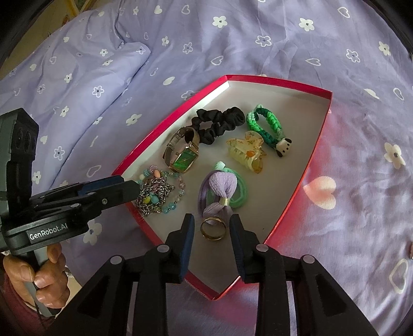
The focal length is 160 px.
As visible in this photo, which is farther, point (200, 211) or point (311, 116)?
point (311, 116)

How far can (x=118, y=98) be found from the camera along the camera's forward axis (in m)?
0.461

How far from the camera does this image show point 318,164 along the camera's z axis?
13.9 centimetres

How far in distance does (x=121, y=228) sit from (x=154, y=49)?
65.0 centimetres

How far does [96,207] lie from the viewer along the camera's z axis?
9.9 centimetres

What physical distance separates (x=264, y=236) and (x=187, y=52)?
527mm

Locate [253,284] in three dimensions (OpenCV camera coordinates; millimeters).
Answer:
(34, 82, 98)

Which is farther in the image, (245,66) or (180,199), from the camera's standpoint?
(245,66)

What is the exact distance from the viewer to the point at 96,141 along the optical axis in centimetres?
33.1

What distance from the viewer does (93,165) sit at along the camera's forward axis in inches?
10.73

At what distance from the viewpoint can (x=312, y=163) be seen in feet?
0.470

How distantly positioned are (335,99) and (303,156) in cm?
14.9

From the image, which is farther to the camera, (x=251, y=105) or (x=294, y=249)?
(x=251, y=105)

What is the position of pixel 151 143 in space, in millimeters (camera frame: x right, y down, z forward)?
(-91, -53, 233)

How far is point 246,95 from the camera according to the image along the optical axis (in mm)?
252

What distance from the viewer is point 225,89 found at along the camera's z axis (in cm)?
28.4

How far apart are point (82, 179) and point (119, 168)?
0.480 ft

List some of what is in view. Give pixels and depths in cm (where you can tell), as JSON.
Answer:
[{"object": "purple hair tie", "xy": [219, 191]}, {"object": "pillow", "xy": [77, 72]}, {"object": "gold ring", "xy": [214, 228]}, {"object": "watch", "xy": [184, 155], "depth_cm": 18.3}, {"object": "red-rimmed tray", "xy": [315, 138]}, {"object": "green braided band", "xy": [265, 123]}]
